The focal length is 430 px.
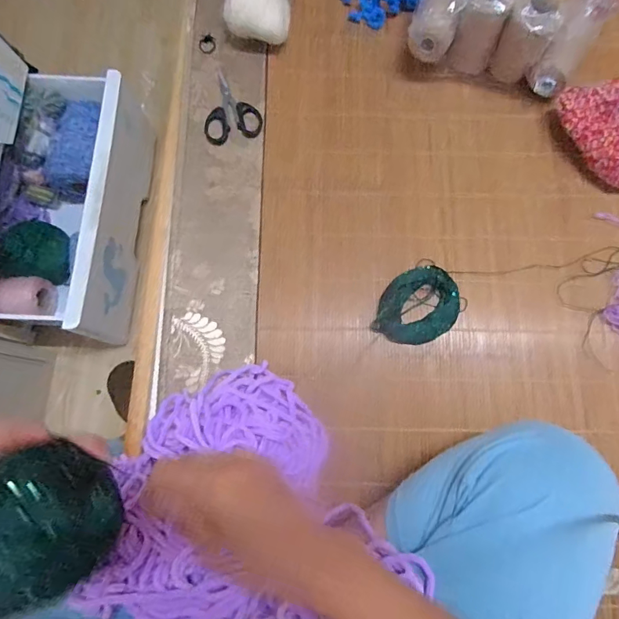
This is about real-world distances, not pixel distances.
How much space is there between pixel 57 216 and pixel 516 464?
3.878 ft

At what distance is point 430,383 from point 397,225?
204 millimetres

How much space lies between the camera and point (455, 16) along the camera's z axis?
51.4cm

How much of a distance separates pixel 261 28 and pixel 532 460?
610 millimetres

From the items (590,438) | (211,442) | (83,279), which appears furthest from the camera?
(83,279)

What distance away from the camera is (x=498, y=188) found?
55.3 centimetres

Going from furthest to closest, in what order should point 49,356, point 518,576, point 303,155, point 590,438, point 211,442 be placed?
point 49,356, point 303,155, point 590,438, point 211,442, point 518,576

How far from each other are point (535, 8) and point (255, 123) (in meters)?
0.373

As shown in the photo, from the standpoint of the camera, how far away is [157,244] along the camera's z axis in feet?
1.922

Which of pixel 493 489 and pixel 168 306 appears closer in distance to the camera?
pixel 493 489

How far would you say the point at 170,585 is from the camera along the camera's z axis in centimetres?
37.7

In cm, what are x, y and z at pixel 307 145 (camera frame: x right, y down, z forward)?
(-0.2, -22.3, 58.7)

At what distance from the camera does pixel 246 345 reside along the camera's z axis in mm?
540

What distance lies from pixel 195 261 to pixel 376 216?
24.0cm

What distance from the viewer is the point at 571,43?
51.3 cm

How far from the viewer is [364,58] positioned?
0.618 meters

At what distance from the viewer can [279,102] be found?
60.6cm

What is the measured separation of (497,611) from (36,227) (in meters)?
1.163

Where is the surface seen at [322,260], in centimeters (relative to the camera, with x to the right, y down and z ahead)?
(1.9, -6.3, 55.5)

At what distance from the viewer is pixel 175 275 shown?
565 millimetres

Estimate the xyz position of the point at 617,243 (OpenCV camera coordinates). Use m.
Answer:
(0.395, -0.084, 0.526)

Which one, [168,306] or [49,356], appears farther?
[49,356]

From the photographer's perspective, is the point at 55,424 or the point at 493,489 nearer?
the point at 493,489
